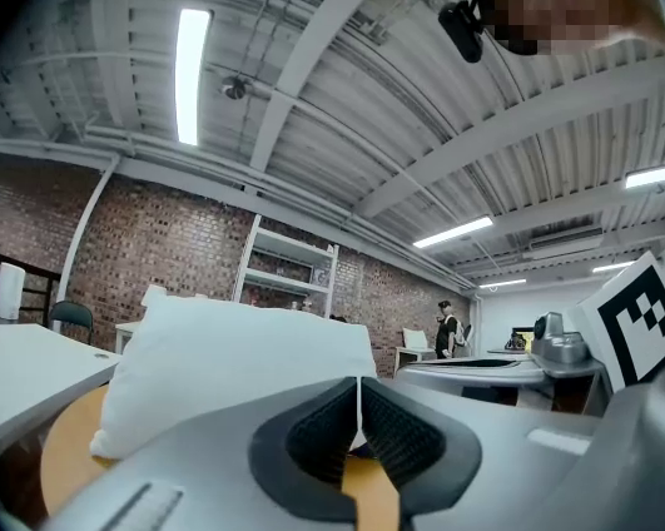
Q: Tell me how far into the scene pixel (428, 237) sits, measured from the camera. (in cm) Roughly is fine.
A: 252 centimetres.
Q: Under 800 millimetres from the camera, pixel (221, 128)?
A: No.
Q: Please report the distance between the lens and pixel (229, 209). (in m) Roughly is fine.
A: 2.37 metres.
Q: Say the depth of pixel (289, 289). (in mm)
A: 2468 millimetres.
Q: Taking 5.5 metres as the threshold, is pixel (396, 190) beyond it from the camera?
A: No.
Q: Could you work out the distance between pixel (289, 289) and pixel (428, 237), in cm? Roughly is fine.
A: 209 centimetres.
